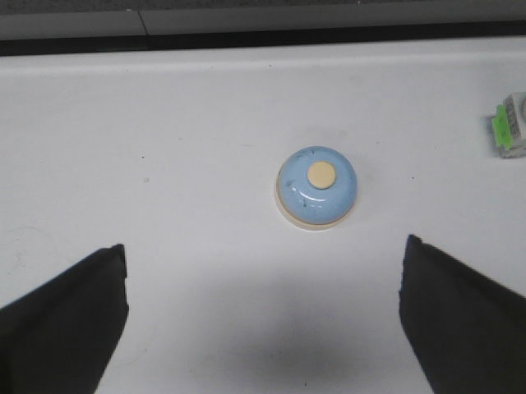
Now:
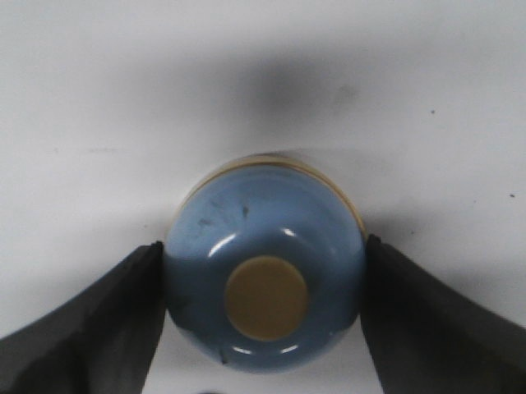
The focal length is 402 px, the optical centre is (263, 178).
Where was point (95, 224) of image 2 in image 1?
[237, 173]
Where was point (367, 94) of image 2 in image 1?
[352, 133]
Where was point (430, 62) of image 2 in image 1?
[377, 123]
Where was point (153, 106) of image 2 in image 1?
[266, 130]
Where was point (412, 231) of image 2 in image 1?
[372, 188]
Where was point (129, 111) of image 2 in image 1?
[256, 131]
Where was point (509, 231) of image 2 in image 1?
[414, 192]
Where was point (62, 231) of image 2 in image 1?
[224, 174]
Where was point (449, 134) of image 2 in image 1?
[386, 150]
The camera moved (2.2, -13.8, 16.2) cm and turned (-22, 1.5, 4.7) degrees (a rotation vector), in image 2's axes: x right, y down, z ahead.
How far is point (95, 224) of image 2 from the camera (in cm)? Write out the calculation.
Match in image 1: (237, 173)
Lens distortion: small
Without the rotation = (237, 173) rotated by (22, -1.5, -4.7) degrees = (217, 13)
Disparity in y = 13 - 224 = -211 px
Pixels from centre = 13 - 178 = -165 px
Depth = (focal length * move down - pixels from centre * move ahead) / disparity = (402 * (-13.8) - (-165) * 16.2) / (-211) = (-5547.6 - (-2673)) / (-211) = -2874.6 / (-211) = 13.6 cm
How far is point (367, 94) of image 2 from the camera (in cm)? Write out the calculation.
Match in image 1: (352, 133)
Lens distortion: small
Without the rotation = (352, 133) rotated by (22, -1.5, -4.7) degrees = (341, -46)
Disparity in y = -46 - 94 = -140 px
Pixels from centre = -46 - 178 = -224 px
Depth = (focal length * move down - pixels from centre * move ahead) / disparity = (402 * (-13.8) - (-224) * 16.2) / (-140) = (-5547.6 - (-3628.8)) / (-140) = -1918.8 / (-140) = 13.7 cm
